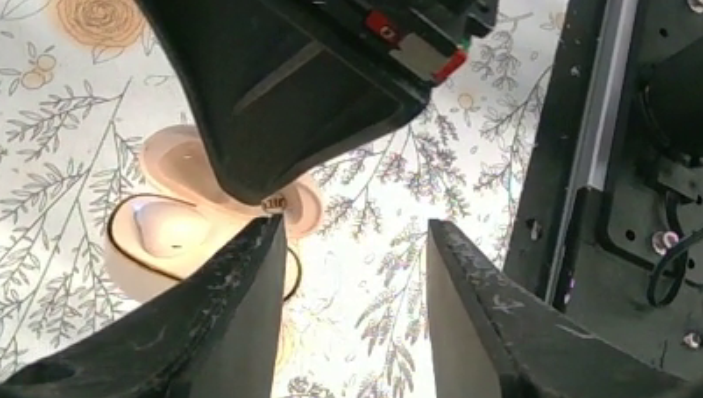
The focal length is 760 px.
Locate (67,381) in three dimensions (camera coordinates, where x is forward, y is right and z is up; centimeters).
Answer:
(7.2, -2.6, -1.7)

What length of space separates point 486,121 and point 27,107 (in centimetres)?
23.3

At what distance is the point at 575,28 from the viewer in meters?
0.460

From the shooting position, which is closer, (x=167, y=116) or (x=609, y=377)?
(x=609, y=377)

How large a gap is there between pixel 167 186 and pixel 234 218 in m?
0.020

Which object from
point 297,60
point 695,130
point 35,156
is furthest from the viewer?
point 695,130

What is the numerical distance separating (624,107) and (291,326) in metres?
0.236

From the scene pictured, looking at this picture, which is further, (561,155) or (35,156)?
(561,155)

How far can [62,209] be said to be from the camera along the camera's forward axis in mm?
330

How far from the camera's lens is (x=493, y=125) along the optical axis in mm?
414

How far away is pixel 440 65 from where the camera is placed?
13.2cm

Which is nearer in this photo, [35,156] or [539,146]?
[35,156]

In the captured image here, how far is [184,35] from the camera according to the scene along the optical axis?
16.5 centimetres

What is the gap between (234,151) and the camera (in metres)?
0.191

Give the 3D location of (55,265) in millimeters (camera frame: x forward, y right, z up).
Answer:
(323, -125, -28)

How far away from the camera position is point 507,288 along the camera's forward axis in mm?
105

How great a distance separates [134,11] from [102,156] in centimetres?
7.7

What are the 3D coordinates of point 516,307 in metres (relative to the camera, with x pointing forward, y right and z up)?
(0.099, 0.021, -0.014)

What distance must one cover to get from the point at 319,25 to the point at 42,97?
0.798ft

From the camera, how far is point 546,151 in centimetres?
42.8

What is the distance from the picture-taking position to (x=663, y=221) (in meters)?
0.421

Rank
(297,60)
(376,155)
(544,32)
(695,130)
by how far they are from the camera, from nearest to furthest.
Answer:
(297,60) < (376,155) < (695,130) < (544,32)

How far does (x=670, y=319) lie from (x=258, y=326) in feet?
1.163
